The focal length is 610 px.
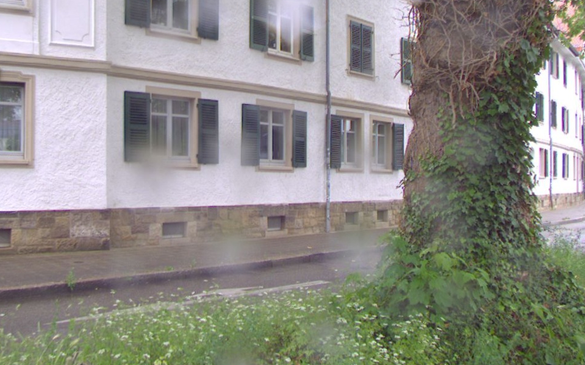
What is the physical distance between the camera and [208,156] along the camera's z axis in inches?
571

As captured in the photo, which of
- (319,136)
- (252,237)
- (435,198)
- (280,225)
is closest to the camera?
(435,198)

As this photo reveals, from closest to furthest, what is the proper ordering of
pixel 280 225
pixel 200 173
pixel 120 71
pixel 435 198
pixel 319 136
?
pixel 435 198
pixel 120 71
pixel 200 173
pixel 280 225
pixel 319 136

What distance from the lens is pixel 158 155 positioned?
13.8 m

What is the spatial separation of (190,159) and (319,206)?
4.75 meters

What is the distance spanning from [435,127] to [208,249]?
8.34 metres

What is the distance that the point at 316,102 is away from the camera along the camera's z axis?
17.6 m

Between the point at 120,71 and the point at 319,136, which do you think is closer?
the point at 120,71

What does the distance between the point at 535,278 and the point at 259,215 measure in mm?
8582

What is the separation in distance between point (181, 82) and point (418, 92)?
9.57 metres

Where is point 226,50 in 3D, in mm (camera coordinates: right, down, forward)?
(-1655, -3170, 14981)

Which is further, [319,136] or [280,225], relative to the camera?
[319,136]

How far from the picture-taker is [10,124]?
11.9m

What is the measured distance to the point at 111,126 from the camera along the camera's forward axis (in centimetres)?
1280

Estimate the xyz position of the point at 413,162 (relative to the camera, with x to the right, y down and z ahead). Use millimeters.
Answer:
(1010, -163, 5302)

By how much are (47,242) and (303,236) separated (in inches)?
260

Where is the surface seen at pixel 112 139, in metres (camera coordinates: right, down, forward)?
(-3.92, -0.89, 12.82)

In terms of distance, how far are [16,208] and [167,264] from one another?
135 inches

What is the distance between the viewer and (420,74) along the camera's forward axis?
516 cm

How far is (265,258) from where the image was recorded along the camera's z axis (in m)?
11.9

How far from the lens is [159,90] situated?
13.6 metres

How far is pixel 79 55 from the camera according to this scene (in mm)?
12130

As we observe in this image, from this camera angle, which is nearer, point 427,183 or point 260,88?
point 427,183
